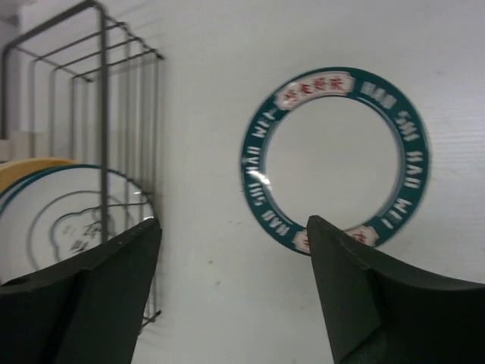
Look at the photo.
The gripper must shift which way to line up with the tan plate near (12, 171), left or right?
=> left
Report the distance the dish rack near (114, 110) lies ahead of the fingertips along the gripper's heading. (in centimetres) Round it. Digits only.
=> 31
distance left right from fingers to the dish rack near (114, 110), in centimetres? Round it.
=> 20 to the left
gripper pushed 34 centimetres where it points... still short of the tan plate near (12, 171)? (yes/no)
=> no
